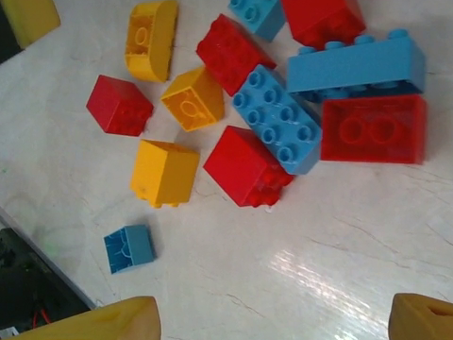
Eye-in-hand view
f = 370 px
fingertip-to-yellow brick at (192, 98) distance = 18.9 cm.
the yellow lego at (149, 47) offset from fingertips along pointing direction = 22.1 cm.
left/right shift for the yellow lego at (149, 47) = 9.0 cm to the left.
